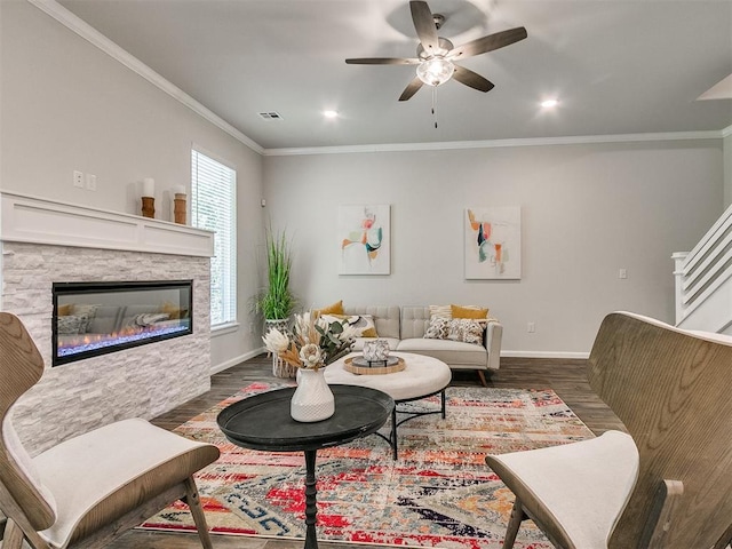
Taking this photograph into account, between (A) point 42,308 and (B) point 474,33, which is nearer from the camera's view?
(A) point 42,308

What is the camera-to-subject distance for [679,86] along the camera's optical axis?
152 inches

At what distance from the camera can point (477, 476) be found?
227cm

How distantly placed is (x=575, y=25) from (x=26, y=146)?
3686mm

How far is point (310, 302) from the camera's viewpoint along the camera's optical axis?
19.2ft

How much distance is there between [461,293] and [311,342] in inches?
168

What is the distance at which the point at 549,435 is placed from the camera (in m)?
2.82

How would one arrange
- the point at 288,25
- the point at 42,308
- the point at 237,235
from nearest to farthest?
the point at 42,308 → the point at 288,25 → the point at 237,235

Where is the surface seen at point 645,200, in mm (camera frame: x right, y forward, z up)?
(3569, 5258, 941)

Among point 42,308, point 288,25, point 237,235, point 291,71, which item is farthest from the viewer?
point 237,235

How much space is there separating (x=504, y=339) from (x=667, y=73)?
3.31m

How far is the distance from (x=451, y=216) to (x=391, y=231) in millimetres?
828

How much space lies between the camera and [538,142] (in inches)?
211

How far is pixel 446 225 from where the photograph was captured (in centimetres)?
559

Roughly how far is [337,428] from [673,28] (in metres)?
3.57

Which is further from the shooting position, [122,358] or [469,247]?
[469,247]

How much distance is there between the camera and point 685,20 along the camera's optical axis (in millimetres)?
2844

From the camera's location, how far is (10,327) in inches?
40.1

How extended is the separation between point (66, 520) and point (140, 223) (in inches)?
95.9

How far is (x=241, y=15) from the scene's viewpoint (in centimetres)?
276

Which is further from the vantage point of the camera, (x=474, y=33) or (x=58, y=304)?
(x=474, y=33)

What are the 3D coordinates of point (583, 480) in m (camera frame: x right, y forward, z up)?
(0.65, 1.23, -0.61)

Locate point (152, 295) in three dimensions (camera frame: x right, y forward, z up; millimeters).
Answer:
(-1742, 3365, -173)
